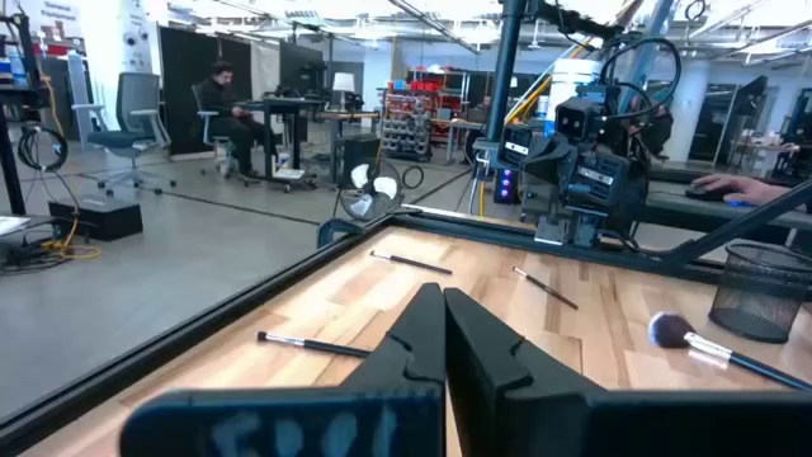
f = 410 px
[request] Please report the left/right offset of the thin brush handle at column 740, row 359 from the gripper.
1: 27.7 cm to the right
2: 27.7 cm to the left
[reply] 1
[request] Along the line the hand is pointing, how far ahead of the fingertips does the thin brush handle at column 740, row 359 lie?
1: 35.6 cm
2: 19.9 cm
[reply] 2
